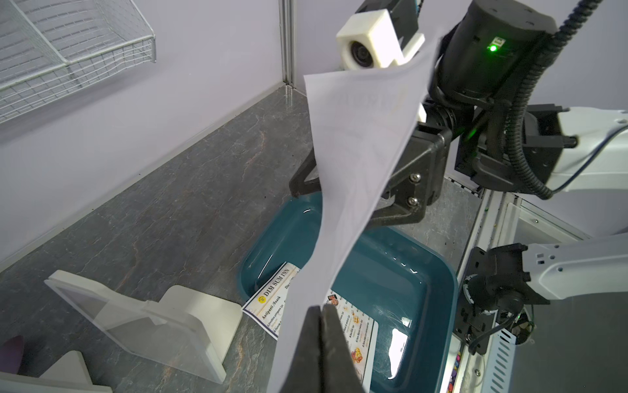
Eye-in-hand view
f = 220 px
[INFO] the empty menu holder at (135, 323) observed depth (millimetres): 250
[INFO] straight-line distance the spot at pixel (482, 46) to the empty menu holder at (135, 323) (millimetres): 400
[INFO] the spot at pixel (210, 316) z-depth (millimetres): 399
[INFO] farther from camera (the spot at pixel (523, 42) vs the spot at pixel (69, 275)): spot at pixel (69, 275)
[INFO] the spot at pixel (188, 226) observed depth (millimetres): 489
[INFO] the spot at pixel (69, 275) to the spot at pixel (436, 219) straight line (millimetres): 644
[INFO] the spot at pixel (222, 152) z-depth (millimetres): 612
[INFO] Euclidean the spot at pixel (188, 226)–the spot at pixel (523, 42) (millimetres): 563
